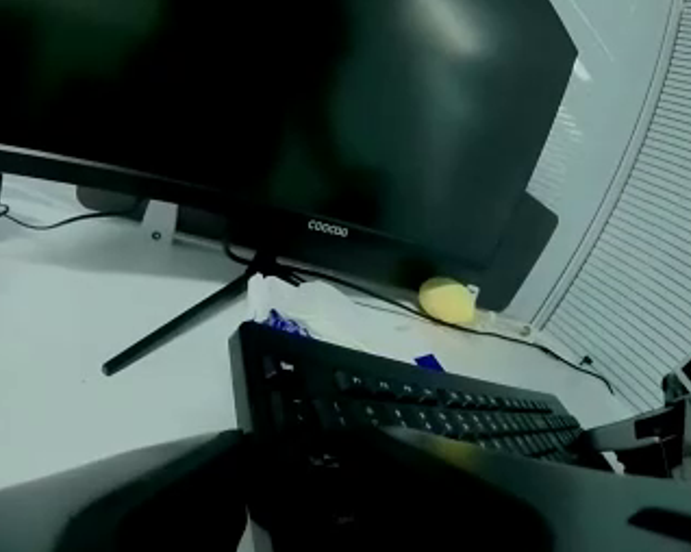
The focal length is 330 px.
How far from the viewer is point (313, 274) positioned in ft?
1.443

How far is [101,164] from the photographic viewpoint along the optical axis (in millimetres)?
163

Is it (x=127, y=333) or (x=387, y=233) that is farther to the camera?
(x=387, y=233)

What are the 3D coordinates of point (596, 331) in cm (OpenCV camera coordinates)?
(64.5, 14.3, 74.5)

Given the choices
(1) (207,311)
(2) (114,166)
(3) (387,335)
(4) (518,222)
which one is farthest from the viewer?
(4) (518,222)

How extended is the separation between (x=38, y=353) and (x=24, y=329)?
2.6 cm

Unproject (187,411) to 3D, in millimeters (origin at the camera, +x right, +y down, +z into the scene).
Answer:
(-99, 89, 186)

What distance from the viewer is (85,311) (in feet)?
0.678

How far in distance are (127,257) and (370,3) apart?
32.3cm

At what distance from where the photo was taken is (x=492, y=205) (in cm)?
41.5

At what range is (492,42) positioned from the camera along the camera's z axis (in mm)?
284

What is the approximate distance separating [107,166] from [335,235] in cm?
19.0

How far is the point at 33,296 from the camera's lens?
0.186m

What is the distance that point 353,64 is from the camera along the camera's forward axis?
0.730 feet

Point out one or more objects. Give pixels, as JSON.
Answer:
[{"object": "keyboard", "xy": [416, 409]}]

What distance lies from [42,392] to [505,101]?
492 mm

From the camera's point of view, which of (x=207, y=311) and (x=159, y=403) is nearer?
(x=159, y=403)

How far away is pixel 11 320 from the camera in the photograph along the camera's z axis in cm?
16.0
